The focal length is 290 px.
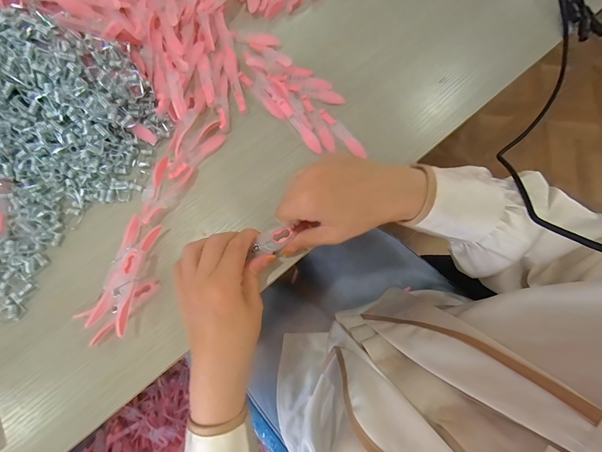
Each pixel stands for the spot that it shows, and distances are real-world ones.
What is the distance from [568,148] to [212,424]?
1512 mm

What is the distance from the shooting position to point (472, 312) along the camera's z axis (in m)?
0.26

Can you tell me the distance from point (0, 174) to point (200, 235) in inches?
8.69

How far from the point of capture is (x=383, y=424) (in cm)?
21.8

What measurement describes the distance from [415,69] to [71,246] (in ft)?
2.08

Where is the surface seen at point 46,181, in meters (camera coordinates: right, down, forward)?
(-0.277, -0.049, 0.314)

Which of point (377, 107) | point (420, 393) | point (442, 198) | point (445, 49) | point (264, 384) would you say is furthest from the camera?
point (377, 107)

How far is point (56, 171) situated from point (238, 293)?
250mm

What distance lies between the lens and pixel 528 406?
166 millimetres

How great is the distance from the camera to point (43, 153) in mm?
313

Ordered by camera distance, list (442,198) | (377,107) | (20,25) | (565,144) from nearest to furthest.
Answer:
(442,198) < (20,25) < (377,107) < (565,144)

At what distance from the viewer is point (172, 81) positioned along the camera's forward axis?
12.79 inches

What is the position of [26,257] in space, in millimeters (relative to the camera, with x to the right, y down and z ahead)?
(-280, 32, 295)

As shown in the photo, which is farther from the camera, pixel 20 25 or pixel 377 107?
pixel 377 107

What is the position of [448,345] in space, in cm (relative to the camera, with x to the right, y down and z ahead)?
(12.3, 10.0, 24.0)

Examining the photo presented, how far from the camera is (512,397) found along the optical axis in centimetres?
17.6

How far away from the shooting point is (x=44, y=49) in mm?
302

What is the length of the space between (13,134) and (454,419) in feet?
1.58

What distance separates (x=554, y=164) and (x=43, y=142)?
1.57 m

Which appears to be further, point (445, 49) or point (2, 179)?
point (445, 49)

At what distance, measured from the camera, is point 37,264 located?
295mm

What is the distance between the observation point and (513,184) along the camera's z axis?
0.28 m

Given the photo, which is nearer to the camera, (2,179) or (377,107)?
(2,179)
